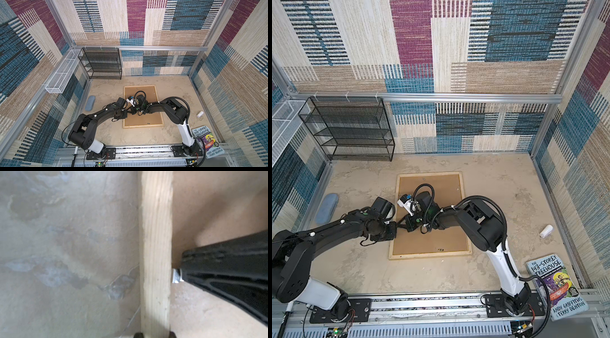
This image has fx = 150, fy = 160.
How far apart are point (0, 276) and point (108, 191) in real space, point to point?
Answer: 2.9 inches
depth of the brown board @ (226, 173)
Answer: 3.2 inches
how far away is the brown board @ (226, 173) from point (90, 308)
Answer: 4.5 inches
Along the viewing direction, how far away is point (5, 209)?
Answer: 3.3 inches
Point (0, 276) is how far from the camera?
Answer: 3.6 inches
what is distance of point (25, 329) to the camera
Answer: 3.9 inches
So how far away from us is point (35, 304) in this picture?
Answer: 3.8 inches
Between point (108, 191) and point (237, 322), which is further from where the shot was taken?
Answer: Point (237, 322)
